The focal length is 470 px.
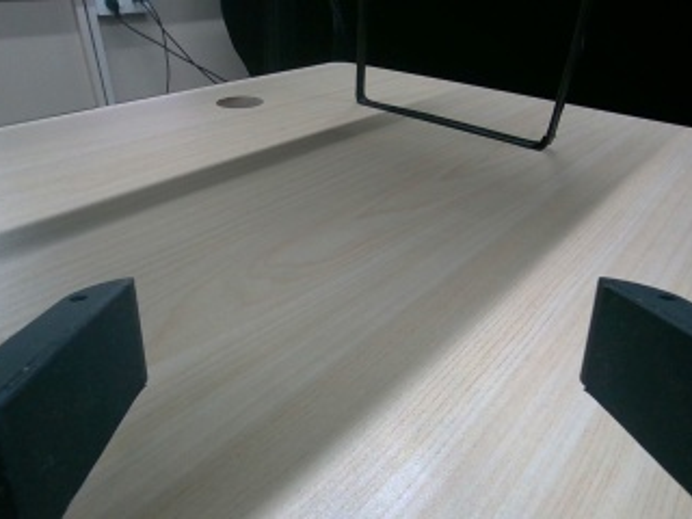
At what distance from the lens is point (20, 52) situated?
132.1 cm

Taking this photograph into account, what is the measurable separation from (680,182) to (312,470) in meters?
0.414

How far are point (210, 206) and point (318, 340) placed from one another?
16.4 centimetres

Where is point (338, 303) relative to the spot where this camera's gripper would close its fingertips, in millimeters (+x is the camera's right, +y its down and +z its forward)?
(-9, 16, 140)

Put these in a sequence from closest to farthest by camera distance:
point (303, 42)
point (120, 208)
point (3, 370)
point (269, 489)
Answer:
point (3, 370) → point (269, 489) → point (120, 208) → point (303, 42)

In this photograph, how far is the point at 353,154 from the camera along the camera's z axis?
0.443 metres

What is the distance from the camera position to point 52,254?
0.918ft

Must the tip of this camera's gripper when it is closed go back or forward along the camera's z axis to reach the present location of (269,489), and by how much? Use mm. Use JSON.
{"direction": "forward", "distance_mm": 49}

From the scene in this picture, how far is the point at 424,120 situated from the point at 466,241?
0.889ft

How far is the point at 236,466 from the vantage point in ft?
0.557

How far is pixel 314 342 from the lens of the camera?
0.227 metres

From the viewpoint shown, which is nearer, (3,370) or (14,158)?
(3,370)

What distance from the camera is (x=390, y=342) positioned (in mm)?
230

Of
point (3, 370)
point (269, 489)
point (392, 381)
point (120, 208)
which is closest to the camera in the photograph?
point (3, 370)

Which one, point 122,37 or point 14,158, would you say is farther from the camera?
point 122,37

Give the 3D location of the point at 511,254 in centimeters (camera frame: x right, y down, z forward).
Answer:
(10.5, -0.3, 30.6)

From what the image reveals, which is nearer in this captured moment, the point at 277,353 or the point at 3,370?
the point at 3,370

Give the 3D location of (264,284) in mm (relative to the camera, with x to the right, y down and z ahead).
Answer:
(-46, 14, 265)

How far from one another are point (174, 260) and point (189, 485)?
5.92 inches

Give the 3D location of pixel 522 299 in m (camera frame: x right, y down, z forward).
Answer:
(0.097, 0.022, 0.265)

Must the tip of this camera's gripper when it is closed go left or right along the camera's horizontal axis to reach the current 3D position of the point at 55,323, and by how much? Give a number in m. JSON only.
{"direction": "left", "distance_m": 0.051}

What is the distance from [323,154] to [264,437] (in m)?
0.309

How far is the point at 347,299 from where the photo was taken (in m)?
0.258

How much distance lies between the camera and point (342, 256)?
0.966ft

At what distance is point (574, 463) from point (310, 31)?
137.8 cm

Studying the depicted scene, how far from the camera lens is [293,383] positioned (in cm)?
20.4

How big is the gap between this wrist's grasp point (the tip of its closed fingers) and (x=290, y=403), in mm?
101
